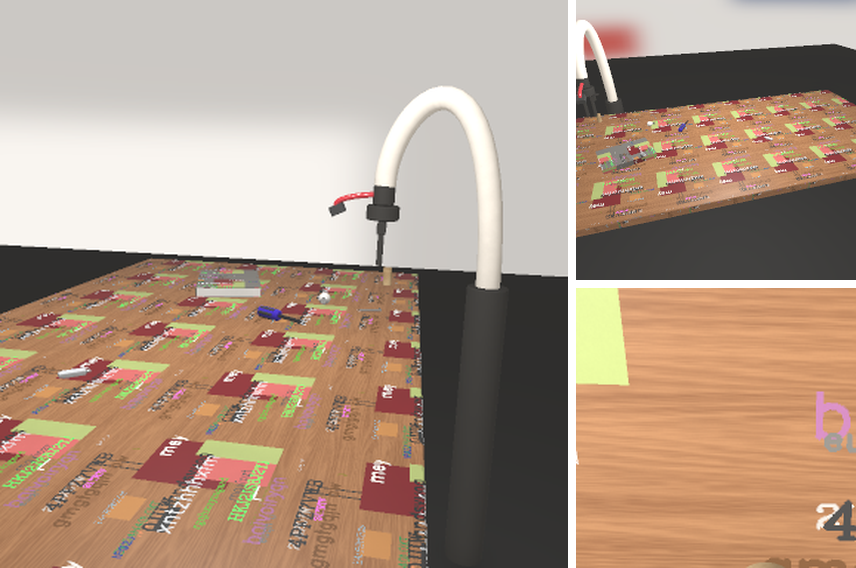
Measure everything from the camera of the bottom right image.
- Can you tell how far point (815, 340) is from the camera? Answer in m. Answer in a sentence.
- The distance between the lens and point (815, 340) is 0.165 m.
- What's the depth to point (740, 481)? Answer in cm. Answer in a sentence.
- From the lens, point (740, 481) is about 18.5 cm away.
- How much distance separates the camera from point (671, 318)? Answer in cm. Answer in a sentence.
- The distance from the camera to point (671, 318) is 17.0 cm.
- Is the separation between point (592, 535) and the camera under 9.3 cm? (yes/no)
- no
